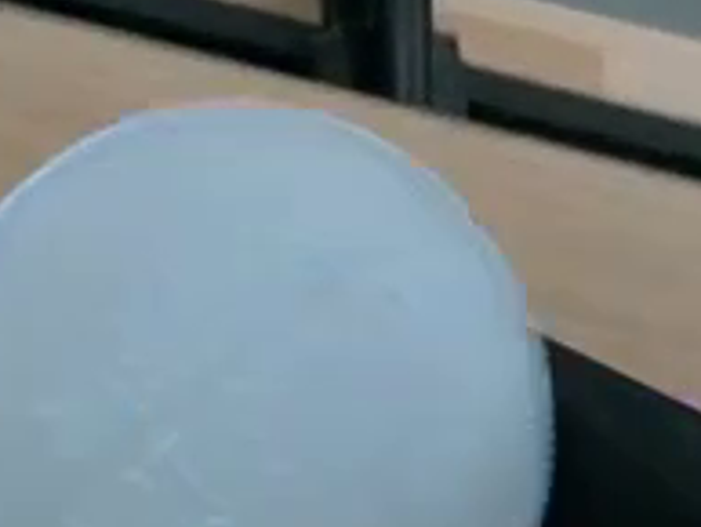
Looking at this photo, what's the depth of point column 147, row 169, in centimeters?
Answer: 8.8
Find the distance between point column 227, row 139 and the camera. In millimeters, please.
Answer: 90
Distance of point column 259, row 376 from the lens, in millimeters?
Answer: 88
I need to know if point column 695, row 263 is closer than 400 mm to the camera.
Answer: Yes.
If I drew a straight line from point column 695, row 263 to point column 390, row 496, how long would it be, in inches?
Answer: 3.9
